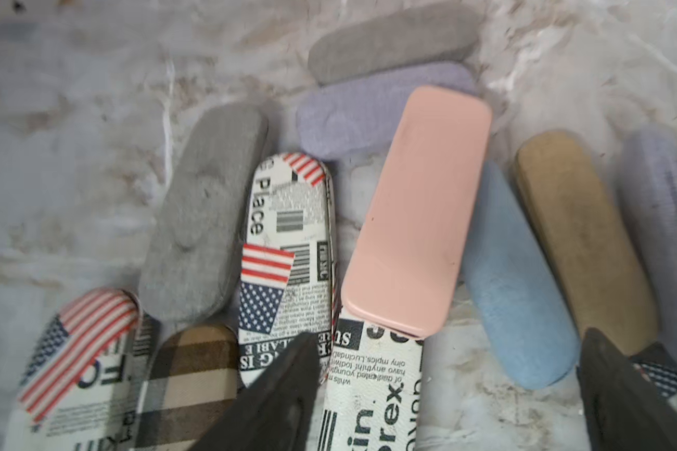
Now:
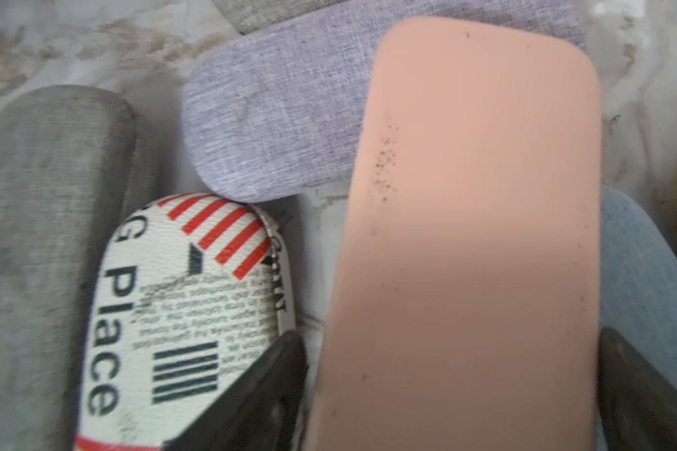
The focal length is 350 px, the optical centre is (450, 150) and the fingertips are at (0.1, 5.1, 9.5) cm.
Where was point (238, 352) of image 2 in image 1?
[311, 215]
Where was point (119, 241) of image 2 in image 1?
[261, 168]
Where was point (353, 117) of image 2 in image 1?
[373, 123]
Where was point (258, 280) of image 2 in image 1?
[321, 187]
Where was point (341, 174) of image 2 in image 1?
[367, 146]
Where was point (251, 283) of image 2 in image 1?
[317, 187]
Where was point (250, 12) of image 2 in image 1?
[329, 76]
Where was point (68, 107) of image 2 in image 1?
[243, 111]
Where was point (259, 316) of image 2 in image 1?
[320, 202]
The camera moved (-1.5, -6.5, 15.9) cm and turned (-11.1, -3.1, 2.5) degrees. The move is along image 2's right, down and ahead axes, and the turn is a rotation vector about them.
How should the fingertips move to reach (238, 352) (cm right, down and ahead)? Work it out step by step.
Match in image 1: (311, 215)
Lens distortion: small
Without the rotation = (311, 215) rotated by (11.1, 3.1, -2.5) degrees = (336, 151)
Disparity in y = 151 − 352 = -201 px
Pixels from centre = 151 − 150 = 1 px
Depth = (focal length × move down − pixels from centre × move ahead) / disparity = (350 × (-6.5) − 1 × 15.9) / (-201) = (-2275 − 15.9) / (-201) = -2290.9 / (-201) = 11.4 cm
Right of the camera ≈ -6.9 cm
Down from the camera ≈ 6.1 cm
Offset = (right, down, depth) − fingertips = (-6.9, 6.1, 11.4) − (0.1, 5.1, 9.5) = (-7.0, 1.0, 1.9) cm
Between the fingers? no
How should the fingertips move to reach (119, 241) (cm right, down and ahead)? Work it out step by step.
Match in image 1: (261, 168)
Lens distortion: small
Without the rotation = (261, 168) rotated by (11.1, 3.1, -2.5) degrees = (283, 108)
Disparity in x = 283 − 119 = 164 px
Pixels from centre = 283 − 450 = -167 px
Depth = (focal length × move right − pixels from centre × move ahead) / disparity = (350 × (-1.5) − (-167) × 15.9) / 164 = (-525 − (-2655.3)) / 164 = 2130.3 / 164 = 13.0 cm
Right of the camera ≈ -12.3 cm
Down from the camera ≈ 3.2 cm
Offset = (right, down, depth) − fingertips = (-12.3, 3.2, 13.0) − (0.1, 5.1, 9.5) = (-12.4, -1.9, 3.5) cm
Between the fingers? no
